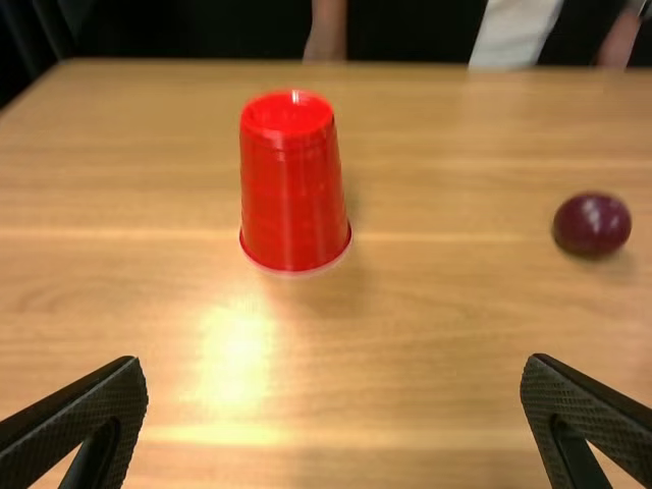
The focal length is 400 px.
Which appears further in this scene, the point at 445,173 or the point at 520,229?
the point at 445,173

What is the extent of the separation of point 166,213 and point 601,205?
1.187 feet

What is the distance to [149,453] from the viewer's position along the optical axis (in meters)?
0.223

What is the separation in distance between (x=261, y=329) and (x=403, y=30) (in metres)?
0.521

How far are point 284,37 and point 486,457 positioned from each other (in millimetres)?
619

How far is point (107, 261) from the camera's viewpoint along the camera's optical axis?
0.320 meters

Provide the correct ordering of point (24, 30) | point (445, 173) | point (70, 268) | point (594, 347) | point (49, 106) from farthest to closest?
point (24, 30) → point (49, 106) → point (445, 173) → point (70, 268) → point (594, 347)

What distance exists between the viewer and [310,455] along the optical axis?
0.223m

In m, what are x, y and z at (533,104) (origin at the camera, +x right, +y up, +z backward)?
(0.261, 0.178, -0.507)

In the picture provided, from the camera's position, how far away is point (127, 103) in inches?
19.57

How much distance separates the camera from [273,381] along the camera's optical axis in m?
0.253

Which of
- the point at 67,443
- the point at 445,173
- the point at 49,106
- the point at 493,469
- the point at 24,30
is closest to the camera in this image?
the point at 67,443

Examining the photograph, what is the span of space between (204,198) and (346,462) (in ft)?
0.848

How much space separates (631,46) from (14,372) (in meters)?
0.826

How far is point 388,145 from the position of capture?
1.442 ft

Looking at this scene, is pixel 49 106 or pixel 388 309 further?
pixel 49 106

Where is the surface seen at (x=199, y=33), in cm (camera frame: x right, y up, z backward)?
(-20.7, 33.3, -62.8)

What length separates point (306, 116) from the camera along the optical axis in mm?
260

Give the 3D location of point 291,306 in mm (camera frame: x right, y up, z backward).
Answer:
(-28, -46, -292)

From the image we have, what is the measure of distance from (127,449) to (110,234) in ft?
1.018

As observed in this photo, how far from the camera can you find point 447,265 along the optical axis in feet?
1.053

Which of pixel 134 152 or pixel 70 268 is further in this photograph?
pixel 134 152

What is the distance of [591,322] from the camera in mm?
285
